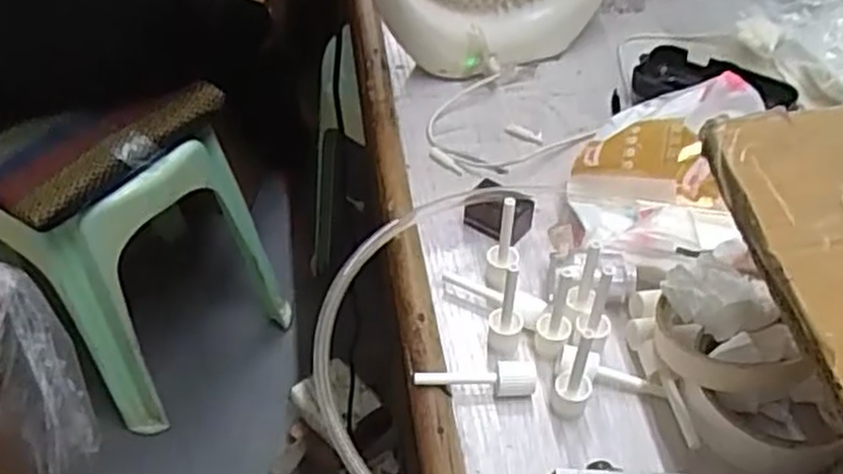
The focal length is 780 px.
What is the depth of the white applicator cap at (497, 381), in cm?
42.4
